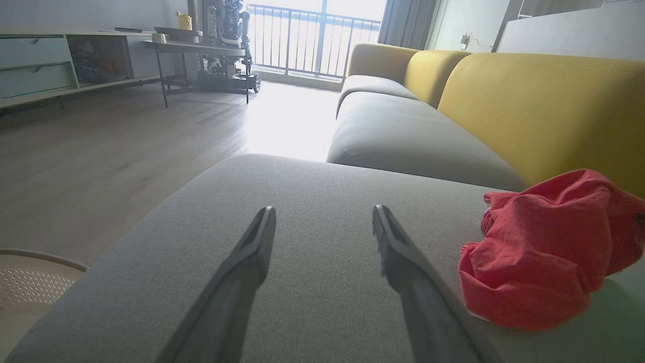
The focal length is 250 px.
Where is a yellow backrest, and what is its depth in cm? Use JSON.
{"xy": [552, 107], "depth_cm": 66.9}
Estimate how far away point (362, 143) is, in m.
0.724
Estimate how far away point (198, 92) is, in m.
2.438
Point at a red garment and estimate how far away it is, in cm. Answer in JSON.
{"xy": [563, 228], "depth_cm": 22.2}
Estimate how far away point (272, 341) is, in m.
0.200
